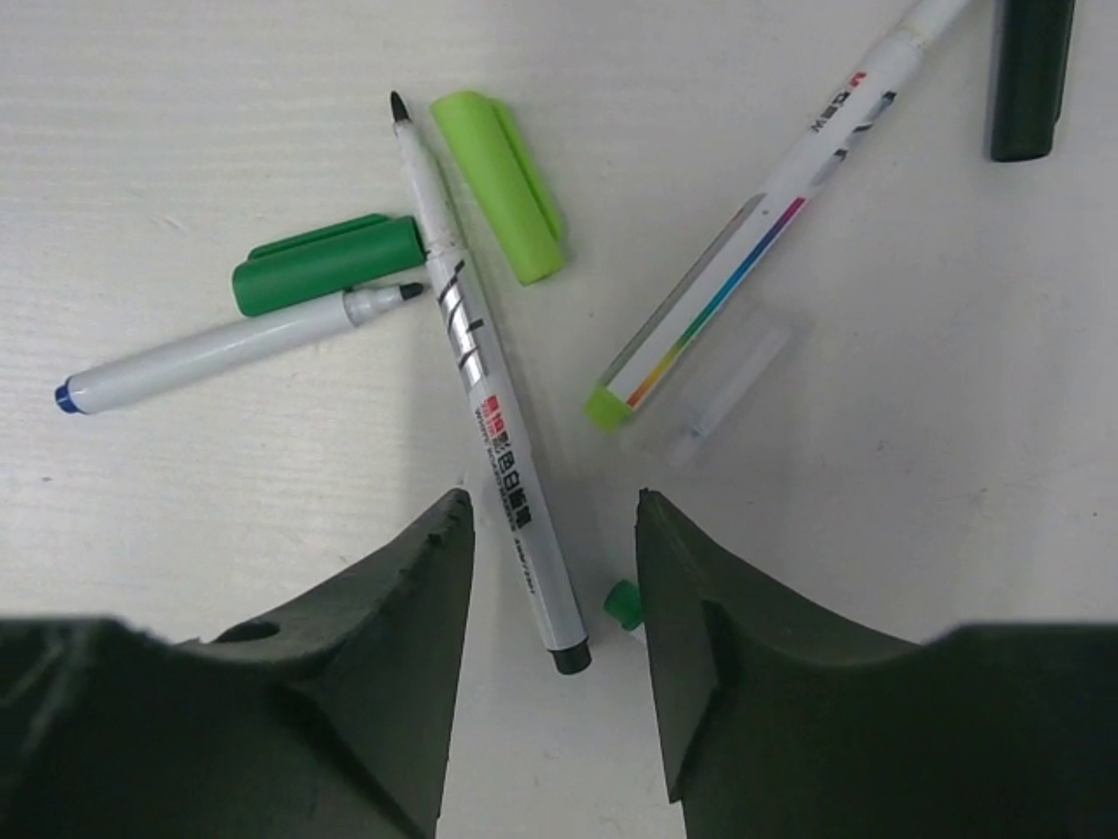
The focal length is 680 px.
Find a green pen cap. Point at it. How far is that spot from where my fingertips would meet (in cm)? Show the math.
Where the fingertips would meet: pixel (555, 505), depth ≈ 14.9 cm
Green pen cap: pixel (476, 123), depth ≈ 13.9 cm
Ahead = object depth − fingertip depth = 13.9 − 14.9 = -1.0 cm
Right of the fingertips ≈ -1.6 cm
Down from the fingertips ≈ -7.9 cm
Distance = √(ahead² + right² + down²) = √((-1.0)² + (-1.6)² + (-7.9)²) = 8.1 cm
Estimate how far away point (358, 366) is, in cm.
15.7
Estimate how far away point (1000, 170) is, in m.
0.146
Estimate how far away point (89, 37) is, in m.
0.148
